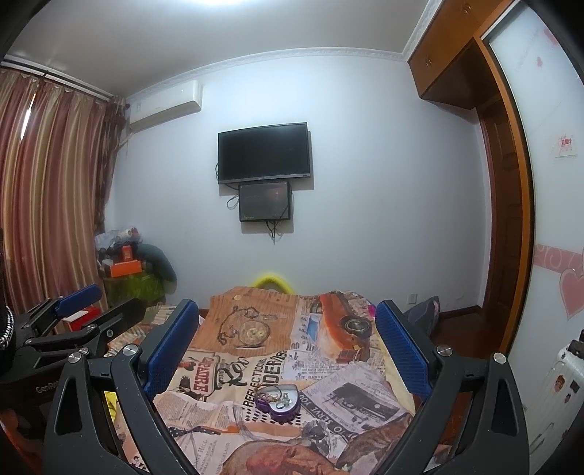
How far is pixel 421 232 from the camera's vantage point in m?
1.602

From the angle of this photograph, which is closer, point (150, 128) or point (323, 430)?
point (323, 430)

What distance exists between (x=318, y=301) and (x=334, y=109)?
1473 mm

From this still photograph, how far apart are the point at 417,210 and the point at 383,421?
65.88 inches

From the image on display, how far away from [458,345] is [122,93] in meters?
4.071

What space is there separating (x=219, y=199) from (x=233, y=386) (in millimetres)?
1543

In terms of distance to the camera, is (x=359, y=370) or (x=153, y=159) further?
(x=153, y=159)

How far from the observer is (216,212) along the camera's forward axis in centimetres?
179.4

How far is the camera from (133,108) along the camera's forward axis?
1.657 m

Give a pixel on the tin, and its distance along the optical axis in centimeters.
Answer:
[278, 401], 40.2 centimeters

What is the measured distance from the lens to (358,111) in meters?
1.554

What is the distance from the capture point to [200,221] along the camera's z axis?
181.9 cm

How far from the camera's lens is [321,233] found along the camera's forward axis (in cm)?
171.0

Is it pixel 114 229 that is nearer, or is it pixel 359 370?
pixel 359 370

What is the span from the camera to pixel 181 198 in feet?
5.970

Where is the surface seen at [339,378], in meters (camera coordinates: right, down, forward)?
(0.143, 0.354, 0.494)

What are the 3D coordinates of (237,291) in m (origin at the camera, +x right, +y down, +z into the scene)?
(-0.231, 0.244, 1.075)

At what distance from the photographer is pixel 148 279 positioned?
1.633 m
